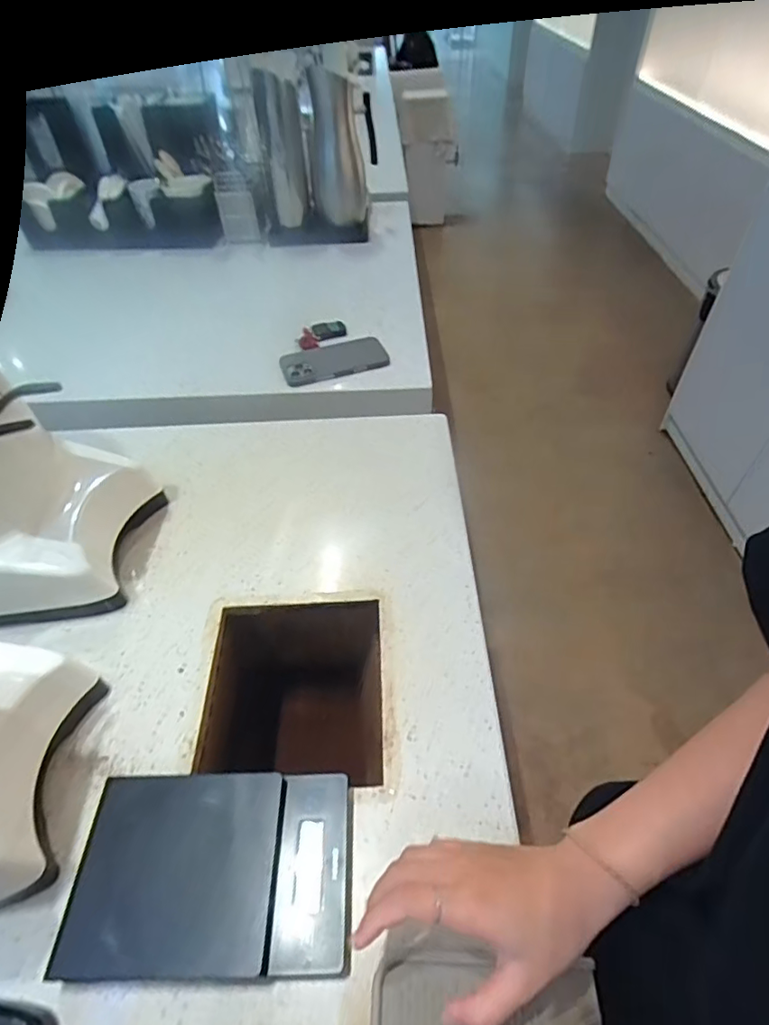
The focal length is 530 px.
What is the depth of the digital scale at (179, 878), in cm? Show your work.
Opposite edges: (74, 878), (349, 878)
True size ≈ 19.8 cm
Size in the image = 349 - 74 = 275 px
Depth = focal length · true size / size in the image = 530 · 19.8 / 275 = 38.2 cm
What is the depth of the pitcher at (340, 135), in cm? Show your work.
Opposite edges: (322, 66), (340, 227)
True size ≈ 33.1 cm
Size in the image = √((340 - 322)² + (227 - 66)²) = 162 px
Depth = focal length · true size / size in the image = 530 · 33.1 / 162 = 108.3 cm
